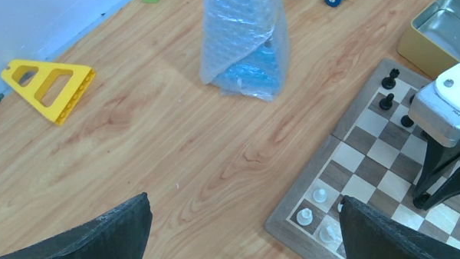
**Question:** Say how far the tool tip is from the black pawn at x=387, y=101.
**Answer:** 33.7 centimetres

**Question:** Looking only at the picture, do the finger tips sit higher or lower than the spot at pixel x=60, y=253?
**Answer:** Higher

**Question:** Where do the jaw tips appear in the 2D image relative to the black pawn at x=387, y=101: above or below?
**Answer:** Below

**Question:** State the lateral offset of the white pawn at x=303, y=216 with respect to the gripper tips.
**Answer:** Right: 6.2 centimetres

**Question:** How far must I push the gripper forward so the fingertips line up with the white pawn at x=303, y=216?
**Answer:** 10.4 centimetres

